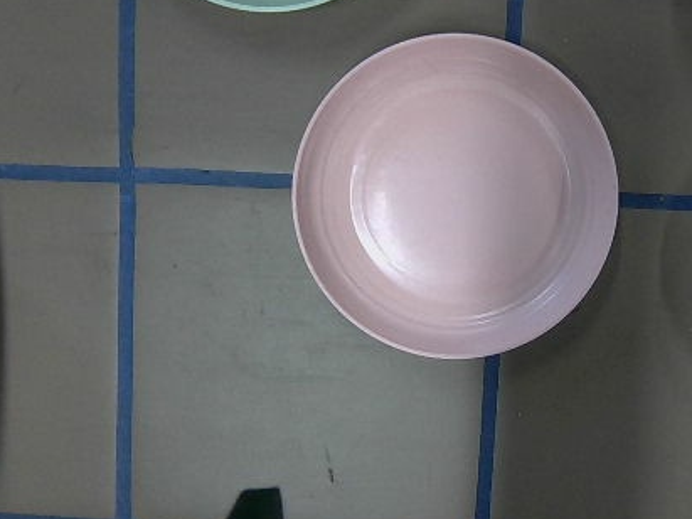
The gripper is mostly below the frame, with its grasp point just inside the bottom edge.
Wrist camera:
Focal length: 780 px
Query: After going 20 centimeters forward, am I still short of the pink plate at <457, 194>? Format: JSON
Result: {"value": true}
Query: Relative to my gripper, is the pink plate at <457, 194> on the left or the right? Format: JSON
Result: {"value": "left"}
